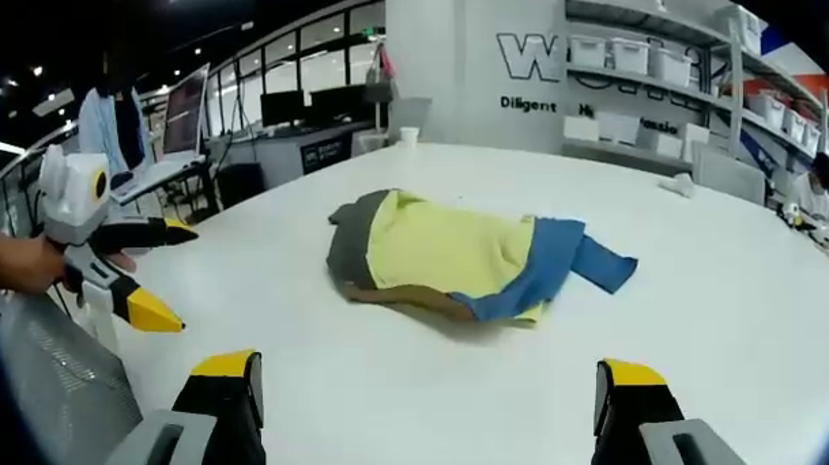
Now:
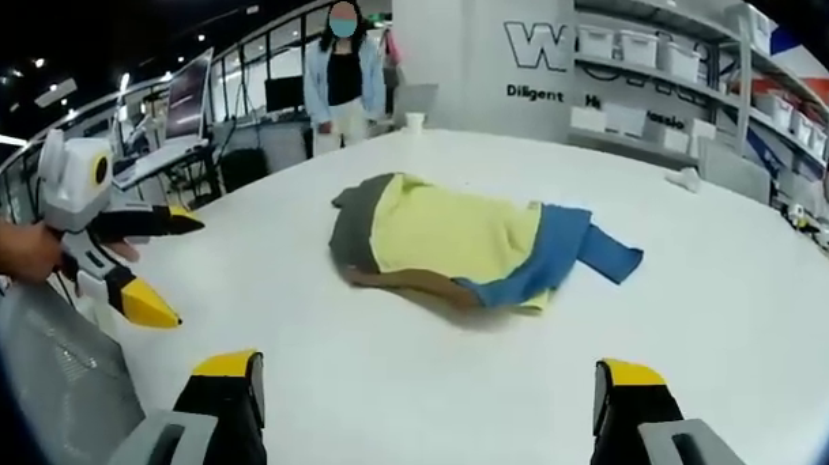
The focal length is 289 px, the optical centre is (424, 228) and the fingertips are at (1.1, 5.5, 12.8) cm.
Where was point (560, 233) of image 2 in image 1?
[553, 245]
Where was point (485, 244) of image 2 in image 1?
[479, 258]
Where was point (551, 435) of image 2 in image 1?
[550, 442]
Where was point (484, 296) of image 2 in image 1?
[478, 310]
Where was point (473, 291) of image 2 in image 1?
[467, 305]
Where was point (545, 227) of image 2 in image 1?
[538, 240]
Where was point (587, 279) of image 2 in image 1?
[581, 289]
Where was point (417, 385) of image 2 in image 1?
[414, 397]
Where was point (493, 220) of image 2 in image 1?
[487, 235]
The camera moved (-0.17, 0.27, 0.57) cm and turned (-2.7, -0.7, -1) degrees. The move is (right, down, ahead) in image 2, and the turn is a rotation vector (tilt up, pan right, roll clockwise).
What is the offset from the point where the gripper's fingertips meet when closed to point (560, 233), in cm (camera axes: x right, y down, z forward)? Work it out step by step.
In image 1: (553, 245)
Lens distortion: small
With the camera's turn undone = (553, 245) rotated by (2.7, 0.7, 1) degrees = (557, 234)
Disparity in x = 557 - 560 = -3 px, too small to triangulate
Estimated depth ≈ 32.1 cm
Right of the camera ≈ 16.4 cm
Down from the camera ≈ 0.6 cm
From the fingertips = (right, down, depth) - fingertips = (16.4, 0.6, 32.1) - (1.1, 5.5, 12.8) = (15.3, -4.9, 19.3) cm
Would closing now pinch that exact spot? no
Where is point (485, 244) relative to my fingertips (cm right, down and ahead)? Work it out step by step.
In image 1: (479, 258)
Lens distortion: small
With the camera's turn undone = (479, 258) rotated by (2.7, 0.7, 1) degrees = (482, 245)
Disparity in x = 482 - 485 = -3 px, too small to triangulate
Estimated depth ≈ 33.8 cm
Right of the camera ≈ 7.3 cm
Down from the camera ≈ 1.9 cm
From the fingertips = (right, down, depth) - fingertips = (7.3, 1.9, 33.8) - (1.1, 5.5, 12.8) = (6.2, -3.6, 21.0) cm
Would closing now pinch that exact spot? no
